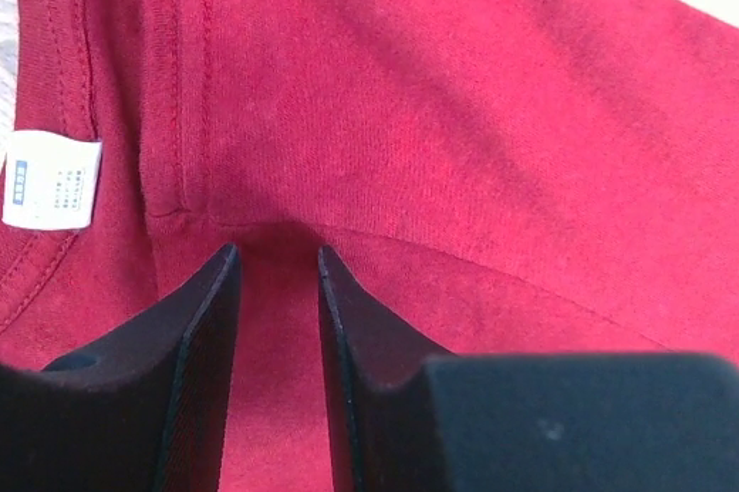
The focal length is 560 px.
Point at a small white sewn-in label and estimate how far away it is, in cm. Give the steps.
Position in the image: (50, 168)
Edge pixels: (44, 229), (56, 133)
Size in pixels = sqrt((56 - 44)^2 + (229 - 133)^2) = 97 px
True size: about 2.5 cm
Distance from the camera = focal length * true size / size in pixels = 560 * 2.5 / 97 = 14.4 cm
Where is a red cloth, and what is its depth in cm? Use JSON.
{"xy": [313, 46], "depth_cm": 13.9}
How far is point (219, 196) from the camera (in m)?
0.146
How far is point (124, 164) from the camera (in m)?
0.146
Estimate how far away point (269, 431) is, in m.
0.160
